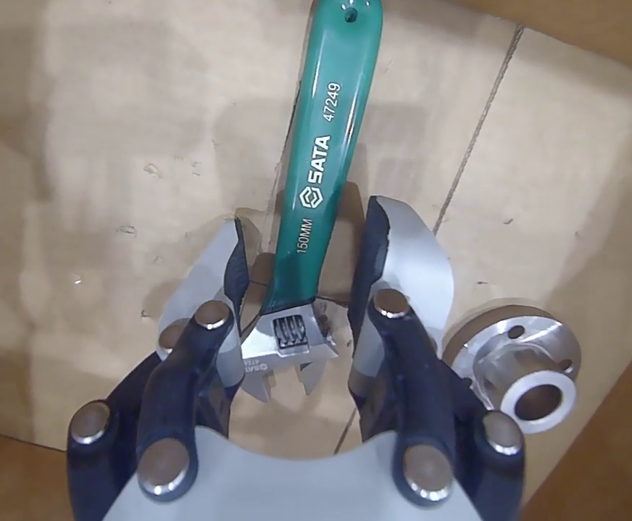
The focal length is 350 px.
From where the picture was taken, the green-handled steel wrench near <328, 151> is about 11 cm away.
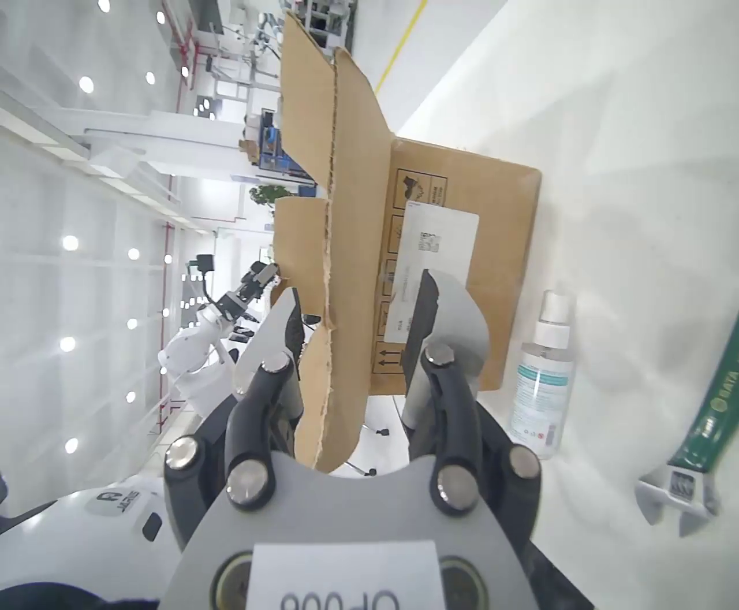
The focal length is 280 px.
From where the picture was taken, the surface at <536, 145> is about 26 cm away.
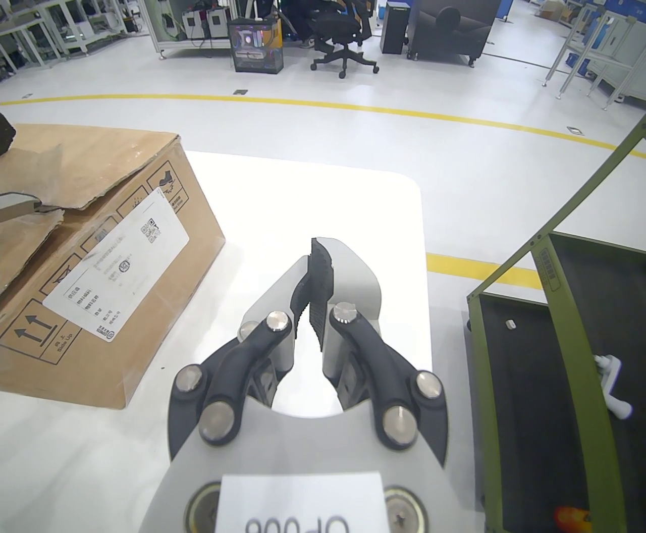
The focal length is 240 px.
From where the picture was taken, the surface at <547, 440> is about 57 cm away.
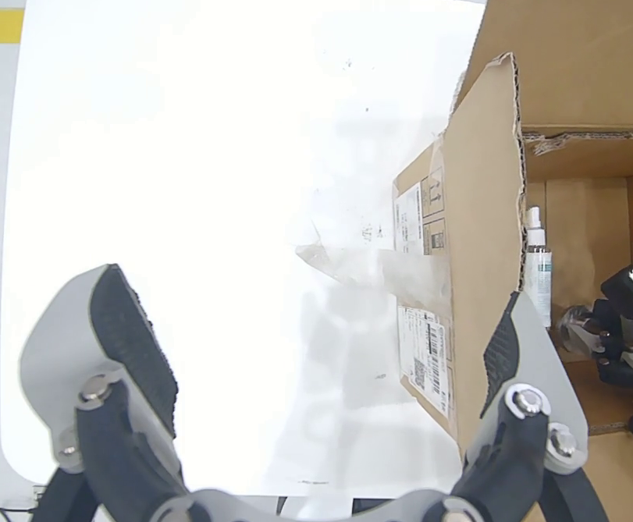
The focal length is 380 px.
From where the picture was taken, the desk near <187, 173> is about 42 cm away.
